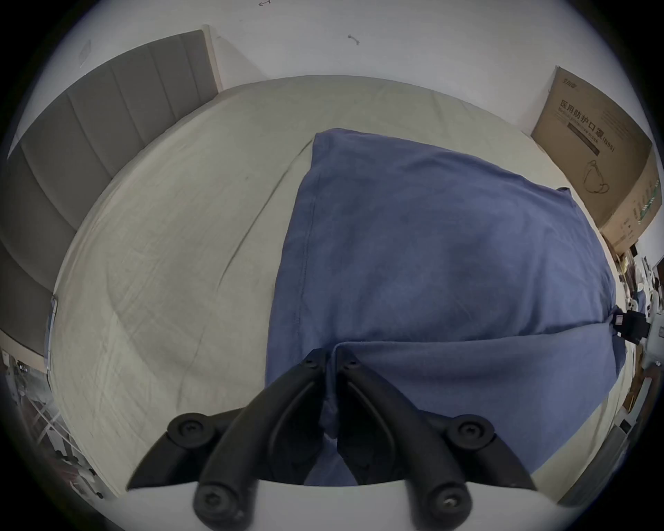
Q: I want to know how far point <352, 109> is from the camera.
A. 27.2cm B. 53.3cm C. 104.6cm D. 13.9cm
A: A.
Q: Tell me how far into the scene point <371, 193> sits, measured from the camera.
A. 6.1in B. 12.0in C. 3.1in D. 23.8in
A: A.
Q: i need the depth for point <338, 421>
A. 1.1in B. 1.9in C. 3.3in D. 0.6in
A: C.
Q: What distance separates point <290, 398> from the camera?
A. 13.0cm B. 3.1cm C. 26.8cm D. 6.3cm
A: D.
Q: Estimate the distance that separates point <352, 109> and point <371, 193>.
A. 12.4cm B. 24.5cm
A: B.
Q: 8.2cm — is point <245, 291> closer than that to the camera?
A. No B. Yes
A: A.
